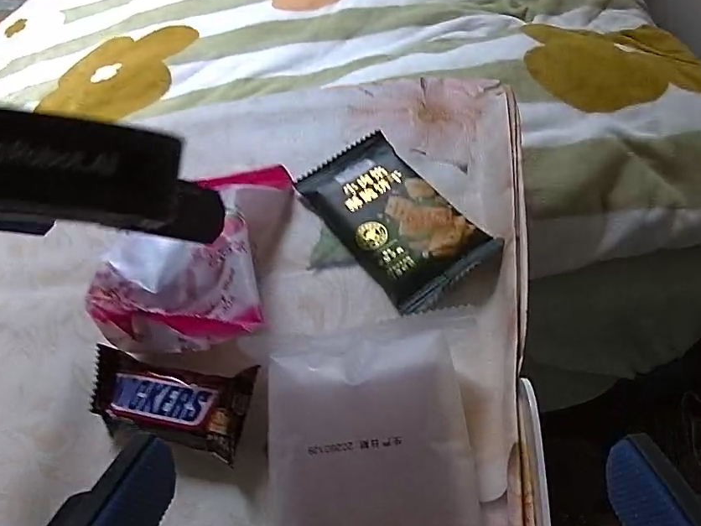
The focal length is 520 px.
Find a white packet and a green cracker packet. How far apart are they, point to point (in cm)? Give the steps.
White packet: pixel (378, 476), depth ≈ 14.7 cm
Green cracker packet: pixel (399, 233), depth ≈ 22.0 cm
Gap in the image plane ≈ 8.0 cm
Depth gap = 22.0 - 14.7 = 7.3 cm
Straight-line distance = √(gap in the image plane² + depth gap²) = √(8.0² + 7.3²) = 10.8 cm
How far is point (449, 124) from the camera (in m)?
0.26
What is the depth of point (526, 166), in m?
0.42
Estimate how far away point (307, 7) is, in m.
0.68
